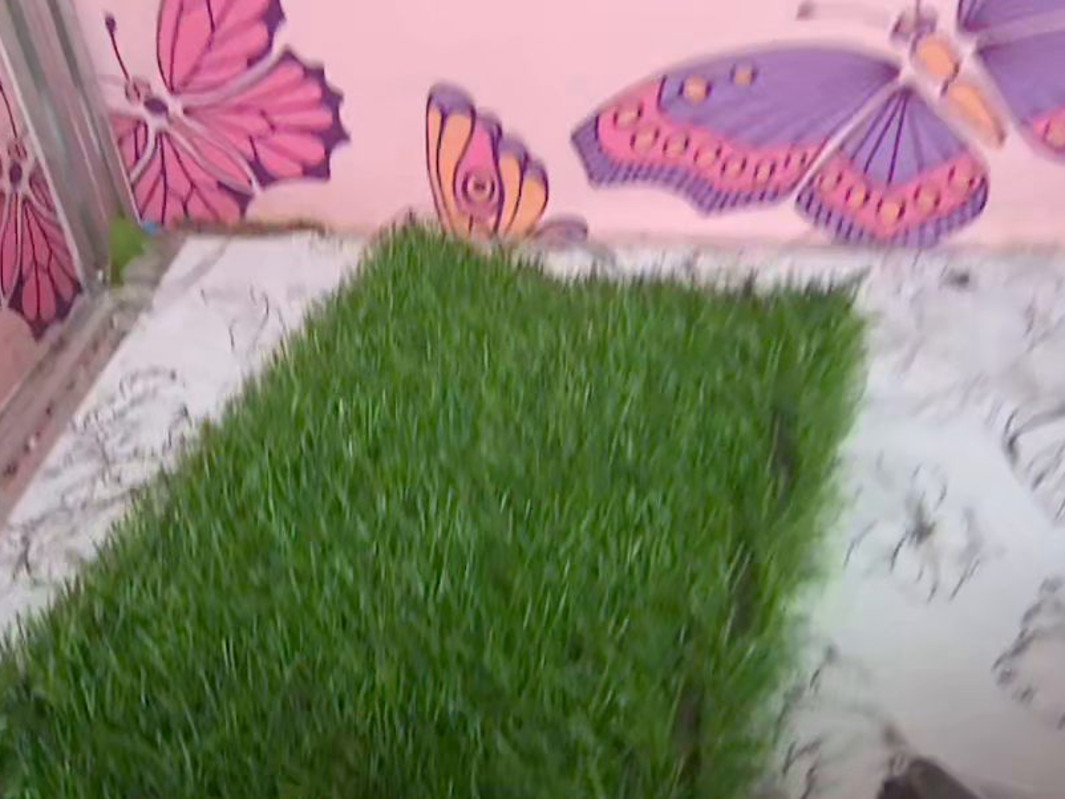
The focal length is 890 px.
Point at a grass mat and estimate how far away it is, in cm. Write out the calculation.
Position in the image: (391, 559)
Endpoints: (10, 638), (773, 742)
Span in the image = sqrt((773 - 10)**2 + (742 - 638)**2) = 770 px
Actual span ~ 23.3 cm
Distance = focal length * actual span / span in the image = 890 * 23.3 / 770 = 26.9 cm
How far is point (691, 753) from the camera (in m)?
0.246
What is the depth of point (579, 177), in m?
0.485
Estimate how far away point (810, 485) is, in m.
0.310
